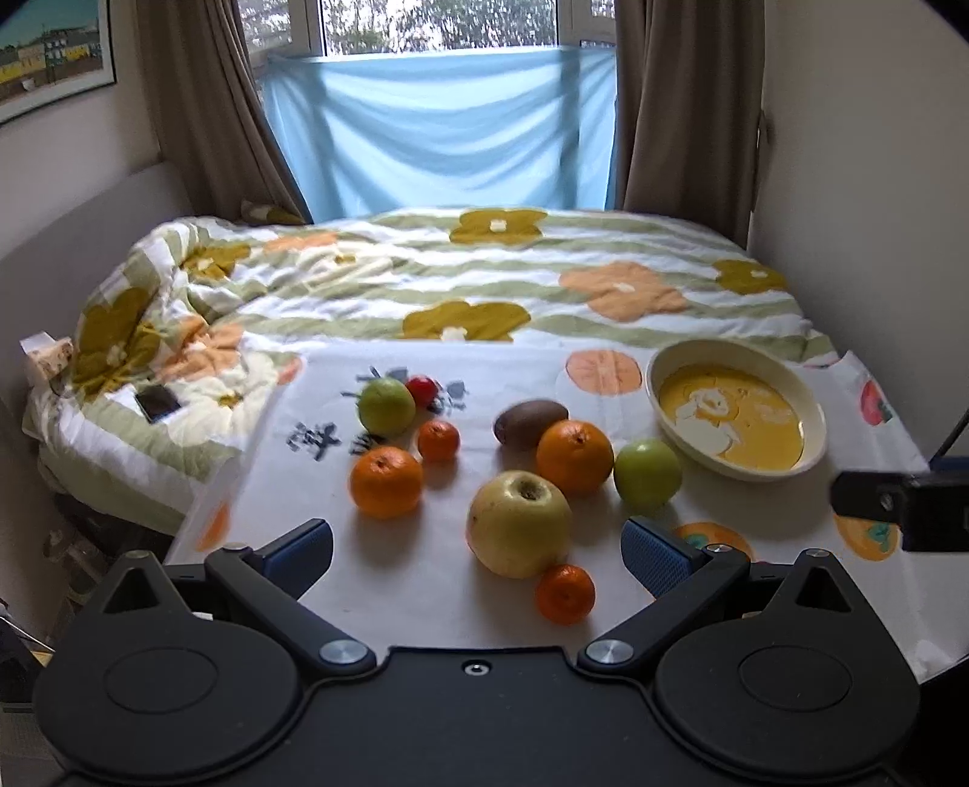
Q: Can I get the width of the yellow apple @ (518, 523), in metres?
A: Probably around 0.071 m.
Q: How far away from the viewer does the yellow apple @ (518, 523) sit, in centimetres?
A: About 28.0 cm.
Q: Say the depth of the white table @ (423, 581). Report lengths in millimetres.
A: About 308 mm.
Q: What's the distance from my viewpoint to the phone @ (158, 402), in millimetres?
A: The phone @ (158, 402) sits about 765 mm away.
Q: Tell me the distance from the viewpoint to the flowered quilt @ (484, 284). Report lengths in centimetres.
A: It's roughly 98.8 cm from the lens.
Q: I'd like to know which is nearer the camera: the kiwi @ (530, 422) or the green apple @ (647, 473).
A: I'd say the green apple.
